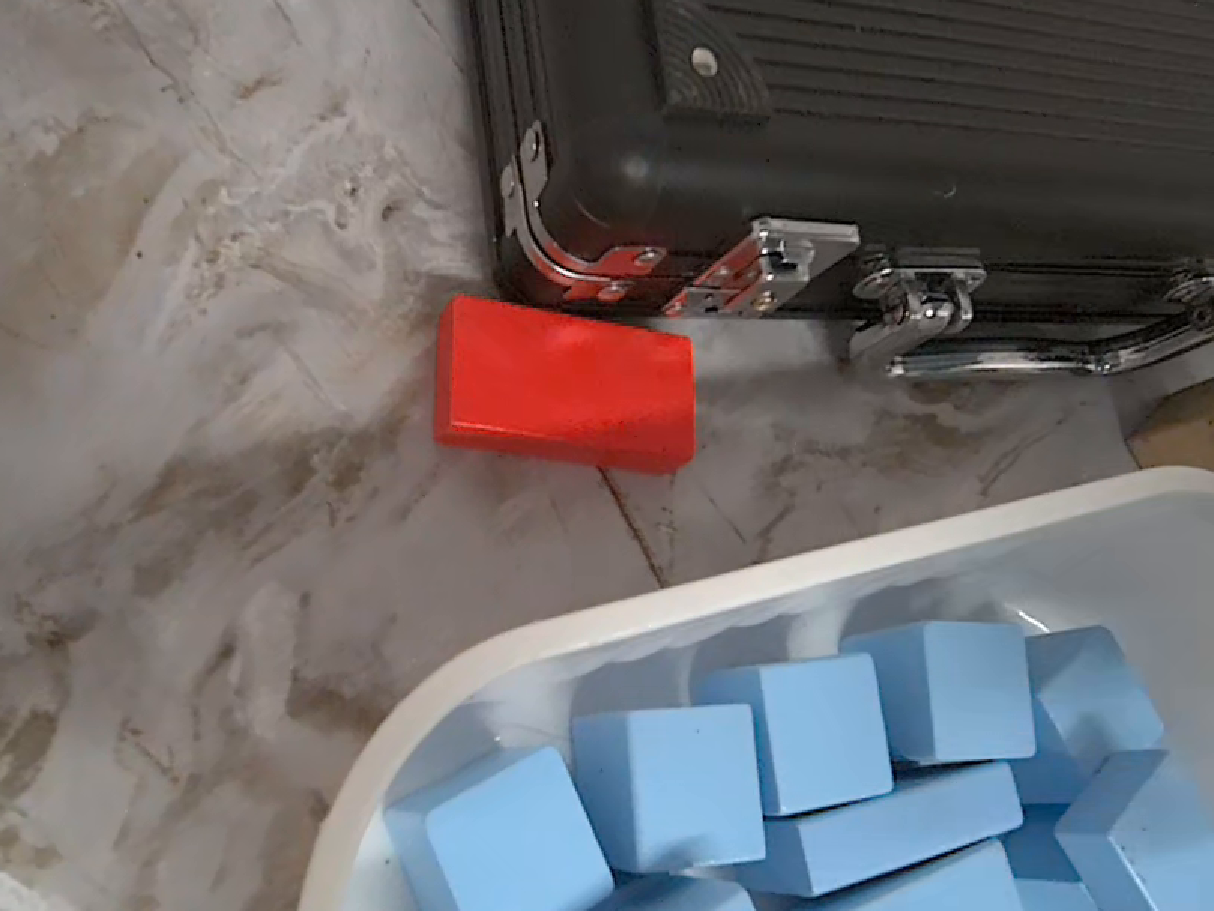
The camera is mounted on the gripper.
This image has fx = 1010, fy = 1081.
What length does the red block @ (x=570, y=390) have? Tell me briefly.
around 6.2 centimetres
I'm wondering whether the red block @ (x=570, y=390) is less wide than 1.3 centimetres. Return a boolean.
false
I want to know how far the light-blue block @ (x=1141, y=835) is from the camera. Tell me briefly.
Roughly 22.7 centimetres from the viewpoint.
Which is more close to camera, the matte blue cube @ (x=499, y=853) or the red block @ (x=570, y=390)? Tell me briefly.
the matte blue cube
